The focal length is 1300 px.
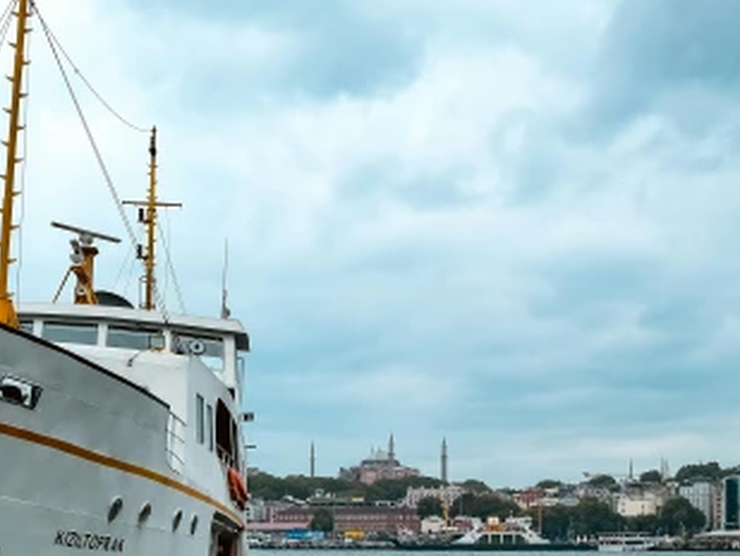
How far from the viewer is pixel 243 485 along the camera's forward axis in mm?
23151

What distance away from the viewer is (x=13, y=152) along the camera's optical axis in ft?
57.2

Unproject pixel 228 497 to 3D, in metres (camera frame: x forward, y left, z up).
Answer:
(21.39, 2.33, -3.63)

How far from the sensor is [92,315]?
20.3 meters

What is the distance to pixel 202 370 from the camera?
18.4 meters

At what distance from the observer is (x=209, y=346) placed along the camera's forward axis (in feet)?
75.5

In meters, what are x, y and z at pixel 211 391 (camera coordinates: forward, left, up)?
(19.29, 2.33, -1.70)

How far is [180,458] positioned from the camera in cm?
1691

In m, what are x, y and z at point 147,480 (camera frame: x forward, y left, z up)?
(15.56, 2.66, -2.43)

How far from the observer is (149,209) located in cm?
2806

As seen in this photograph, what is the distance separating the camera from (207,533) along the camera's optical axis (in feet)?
62.1

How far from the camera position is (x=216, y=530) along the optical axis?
20730 millimetres
